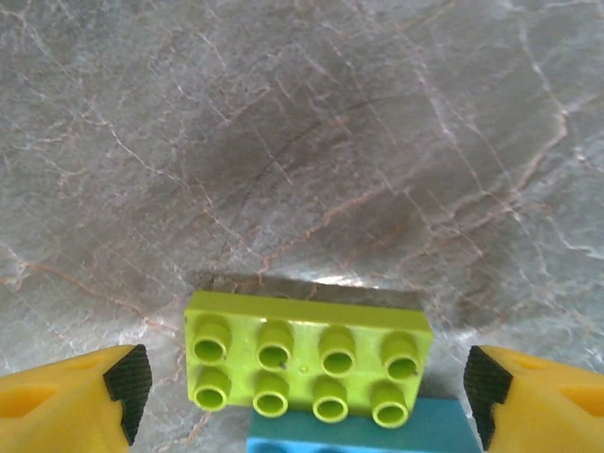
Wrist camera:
(1) If you covered the left half of this photo with your hand, would most of the small blue brick at pixel (x=437, y=428) still be visible?
Options: yes | no
Solution: yes
(2) Drawing a vertical line through the small blue brick at pixel (x=437, y=428), how many of the green brick at pixel (x=271, y=354) and the small blue brick at pixel (x=437, y=428) lie strictly to its left in the picture: one or none?
Options: one | none
Solution: one
